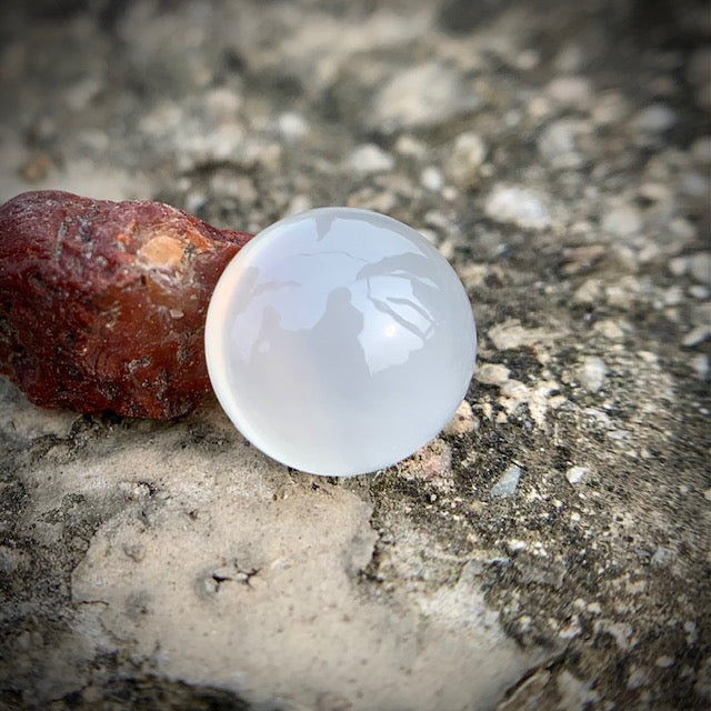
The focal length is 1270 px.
Find the distance between the small pebble at (517, 207) and the camera. Reply in plain English.

The small pebble at (517, 207) lies at roughly 8.7cm from the camera.

The white gemstone at (339, 341) — depth? Reply in plain English.

From the lens, the white gemstone at (339, 341) is about 6.4cm away.

the depth at the surface at (476, 288)? Reply in plain English.

The range from the camera to the surface at (476, 288) is 8.1cm.

what's the real distance the white gemstone at (339, 341) to the surface at (343, 594)
Reply in plain English.

The distance from the white gemstone at (339, 341) to the surface at (343, 594) is 1.4cm.

Is the gap between the camera and the surface at (343, 594) smaller than 5cm?

No

Please tell me the depth of the surface at (688, 597) as seen from the camera. Reply in plain English.

The distance from the camera to the surface at (688, 597) comes out to 6.6cm.

Straight-line distance, the surface at (476, 288) to the small pebble at (517, 207)? Reply in plain English.

The 3D distance between the surface at (476, 288) and the small pebble at (517, 207) comes to 0.9cm.

Where along the depth axis is the surface at (673, 294), counting from the camera? Reply in plain English.

The camera sees the surface at (673, 294) at a depth of 8.0cm.

